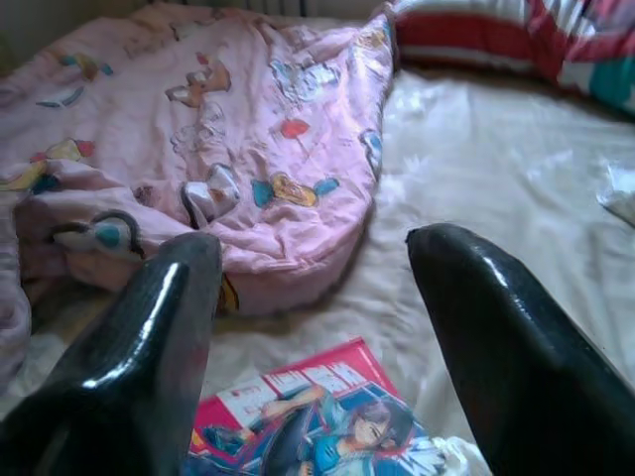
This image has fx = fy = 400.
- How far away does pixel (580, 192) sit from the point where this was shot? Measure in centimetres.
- roughly 62.4 cm
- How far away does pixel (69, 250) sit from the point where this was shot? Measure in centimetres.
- roughly 46.5 cm
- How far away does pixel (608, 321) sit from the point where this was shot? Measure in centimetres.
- roughly 45.1 cm
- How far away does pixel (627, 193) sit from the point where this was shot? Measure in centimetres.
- roughly 59.1 cm
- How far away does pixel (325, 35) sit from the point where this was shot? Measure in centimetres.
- roughly 110.5 cm
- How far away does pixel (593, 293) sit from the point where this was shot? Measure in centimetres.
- roughly 48.1 cm
